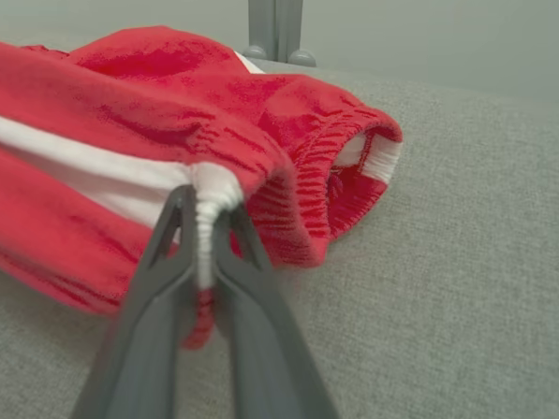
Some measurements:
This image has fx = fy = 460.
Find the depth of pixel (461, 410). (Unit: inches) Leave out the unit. 7.0
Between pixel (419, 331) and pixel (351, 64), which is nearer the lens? pixel (419, 331)
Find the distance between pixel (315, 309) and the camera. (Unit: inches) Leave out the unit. 7.9
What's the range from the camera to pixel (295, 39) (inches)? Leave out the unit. 25.7
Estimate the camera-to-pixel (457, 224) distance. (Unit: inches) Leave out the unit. 9.4
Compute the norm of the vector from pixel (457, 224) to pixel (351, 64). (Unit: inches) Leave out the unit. 18.2
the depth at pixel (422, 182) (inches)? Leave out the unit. 10.3
